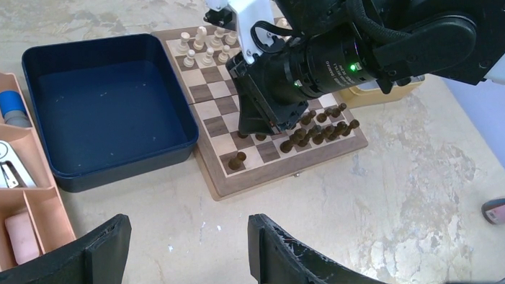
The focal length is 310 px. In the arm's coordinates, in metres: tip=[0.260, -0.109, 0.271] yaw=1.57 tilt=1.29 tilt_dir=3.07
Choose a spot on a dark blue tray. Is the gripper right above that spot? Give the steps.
Dark blue tray: pixel (116, 124)
Going straight down, the gripper lands at: (150, 279)
Gap right in the picture ≈ -0.065 m
Gap up in the picture ≈ 0.206 m
Picture right, in the arm's axes = (cos(yaw), sin(yaw)) = (cos(1.57), sin(1.57)) = (0.001, 1.000)
Picture up, in the arm's axes = (-sin(yaw), cos(yaw)) = (-1.000, 0.001)
Move = gap right × picture right + gap up × picture up = -0.065 × (0.001, 1.000) + 0.206 × (-1.000, 0.001) = (-0.206, -0.065) m
New position = tip + move = (0.260, -0.109) + (-0.206, -0.065) = (0.054, -0.174) m
Length of the move = √((-0.206)² + (-0.065)²) = 0.216 m
Lined up (within 0.02 m)? 0.216 ≥ 0.02, so no
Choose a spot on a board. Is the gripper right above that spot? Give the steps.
Board: pixel (205, 81)
Going straight down, the gripper lands at: (150, 279)
Gap right in the picture ≈ 0.058 m
Gap up in the picture ≈ 0.288 m
Picture right, in the arm's axes = (cos(yaw), sin(yaw)) = (cos(1.57), sin(1.57)) = (0.001, 1.000)
Picture up, in the arm's axes = (-sin(yaw), cos(yaw)) = (-1.000, 0.001)
Move = gap right × picture right + gap up × picture up = 0.058 × (0.001, 1.000) + 0.288 × (-1.000, 0.001) = (-0.288, 0.058) m
New position = tip + move = (0.260, -0.109) + (-0.288, 0.058) = (-0.028, -0.051) m
Length of the move = √((-0.288)² + 0.058²) = 0.294 m
Lined up (within 0.02 m)? 0.294 ≥ 0.02, so no
